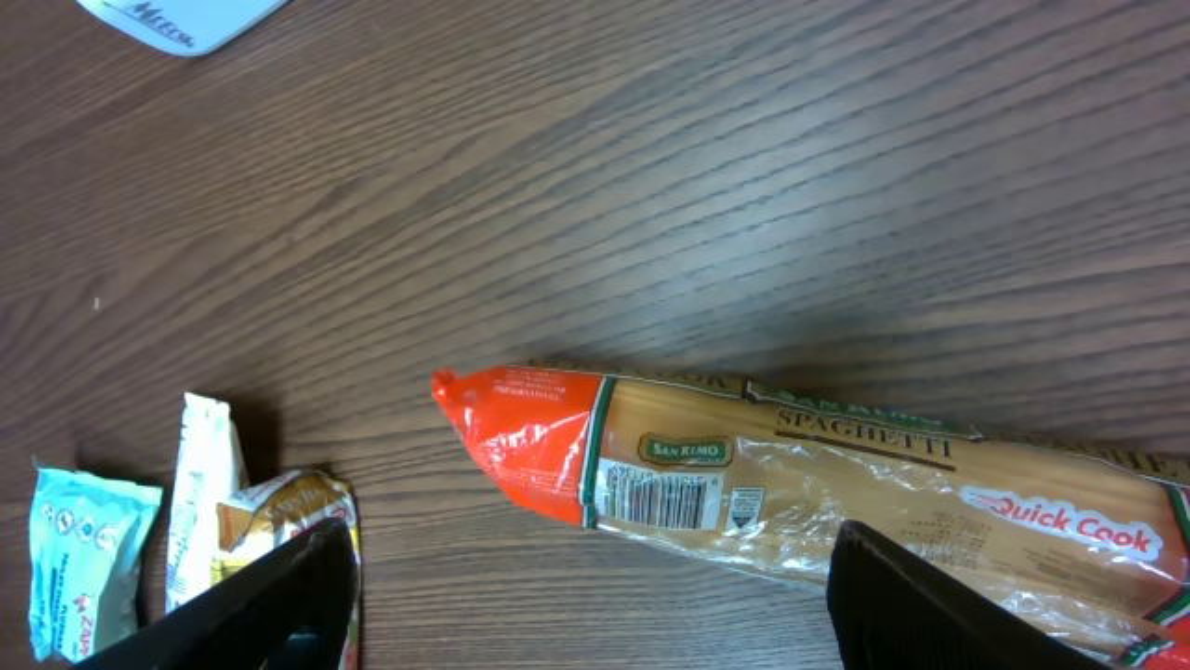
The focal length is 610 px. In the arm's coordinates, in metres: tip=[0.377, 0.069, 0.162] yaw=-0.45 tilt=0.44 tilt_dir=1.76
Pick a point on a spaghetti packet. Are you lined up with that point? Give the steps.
Spaghetti packet: at (713, 466)
Where the gripper would land: (684, 405)
Error right in the image ≈ 0.011 m
Error up in the image ≈ -0.019 m
Image right, in the arm's axes = (cos(yaw), sin(yaw)) = (cos(-0.45), sin(-0.45)) = (0.900, -0.435)
Image up, in the arm's axes = (-sin(yaw), cos(yaw)) = (0.435, 0.900)
Move = error right × image right + error up × image up = 0.011 × (0.900, -0.435) + (-0.019) × (0.435, 0.900) = (0.002, -0.022) m
Target = tip + move = (0.377, 0.069) + (0.002, -0.022) = (0.379, 0.047) m
Distance to move = √(0.002² + (-0.022)²) = 0.022 m
Lined up (within 0.02 m)? 0.022 ≥ 0.02, so no
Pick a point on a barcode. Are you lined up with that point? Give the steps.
Barcode: at (666, 501)
Where the gripper would land: (684, 405)
Error right in the image ≈ -0.005 m
Error up in the image ≈ -0.033 m
Image right, in the arm's axes = (cos(yaw), sin(yaw)) = (cos(-0.45), sin(-0.45)) = (0.900, -0.435)
Image up, in the arm's axes = (-sin(yaw), cos(yaw)) = (0.435, 0.900)
Move = error right × image right + error up × image up = -0.005 × (0.900, -0.435) + (-0.033) × (0.435, 0.900) = (-0.019, -0.028) m
Target = tip + move = (0.377, 0.069) + (-0.019, -0.028) = (0.358, 0.041) m
Distance to move = √((-0.019)² + (-0.028)²) = 0.034 m
Lined up (within 0.02 m)? 0.034 ≥ 0.02, so no
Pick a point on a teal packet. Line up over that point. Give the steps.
Teal packet: at (93, 512)
Where the gripper would land: (684, 405)
Error right in the image ≈ -0.331 m
Error up in the image ≈ -0.085 m
Image right, in the arm's axes = (cos(yaw), sin(yaw)) = (cos(-0.45), sin(-0.45)) = (0.900, -0.435)
Image up, in the arm's axes = (-sin(yaw), cos(yaw)) = (0.435, 0.900)
Move = error right × image right + error up × image up = -0.331 × (0.900, -0.435) + (-0.085) × (0.435, 0.900) = (-0.335, 0.067) m
Target = tip + move = (0.377, 0.069) + (-0.335, 0.067) = (0.042, 0.136) m
Distance to move = √((-0.335)² + 0.067²) = 0.342 m
Lined up to begin with (within 0.02 m)? 0.342 ≥ 0.02, so no
